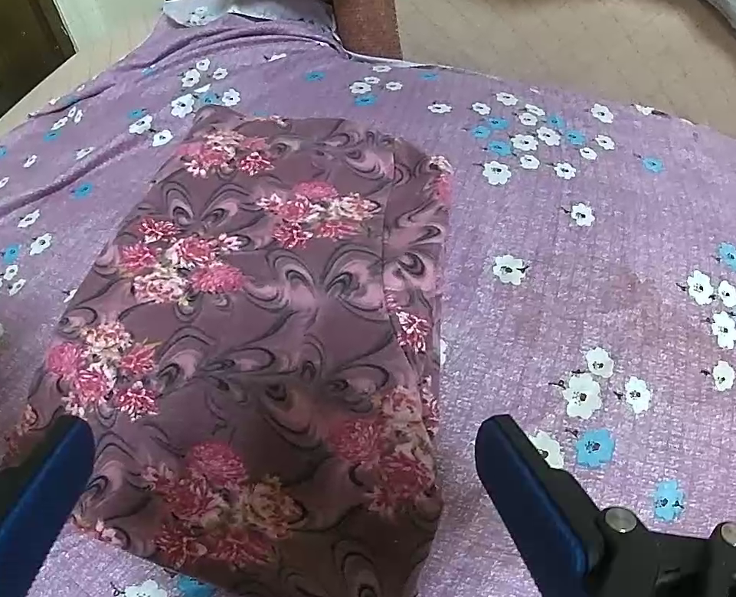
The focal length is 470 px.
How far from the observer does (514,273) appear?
28.8cm

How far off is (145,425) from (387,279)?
5.29 inches

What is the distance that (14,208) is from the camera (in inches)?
14.55

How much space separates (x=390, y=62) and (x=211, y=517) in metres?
0.50

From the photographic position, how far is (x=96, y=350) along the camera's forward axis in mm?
215

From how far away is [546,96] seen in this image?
422mm

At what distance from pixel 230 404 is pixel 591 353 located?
196 mm

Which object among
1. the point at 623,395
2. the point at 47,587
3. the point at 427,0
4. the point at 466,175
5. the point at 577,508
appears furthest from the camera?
the point at 427,0

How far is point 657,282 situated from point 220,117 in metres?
0.34

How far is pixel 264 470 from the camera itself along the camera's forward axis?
18.3cm

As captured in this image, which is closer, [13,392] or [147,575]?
[147,575]

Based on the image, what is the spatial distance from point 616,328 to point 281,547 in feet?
0.71

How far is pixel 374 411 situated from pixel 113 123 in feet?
1.51

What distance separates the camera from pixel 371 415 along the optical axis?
0.633ft

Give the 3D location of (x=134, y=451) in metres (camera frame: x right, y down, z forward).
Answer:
(-0.105, 0.072, 0.190)

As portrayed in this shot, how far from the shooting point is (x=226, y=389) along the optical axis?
0.20 m

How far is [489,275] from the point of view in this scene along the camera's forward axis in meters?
0.29

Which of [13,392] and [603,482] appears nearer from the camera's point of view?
[603,482]

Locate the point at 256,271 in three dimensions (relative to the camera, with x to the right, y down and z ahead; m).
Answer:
(-0.058, -0.014, 0.242)

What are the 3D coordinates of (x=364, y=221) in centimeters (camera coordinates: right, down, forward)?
(-0.2, -4.3, 26.4)

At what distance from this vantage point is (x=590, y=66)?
424mm

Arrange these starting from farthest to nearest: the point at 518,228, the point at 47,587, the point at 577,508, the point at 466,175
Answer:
the point at 466,175 → the point at 518,228 → the point at 47,587 → the point at 577,508

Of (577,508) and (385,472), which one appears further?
(385,472)
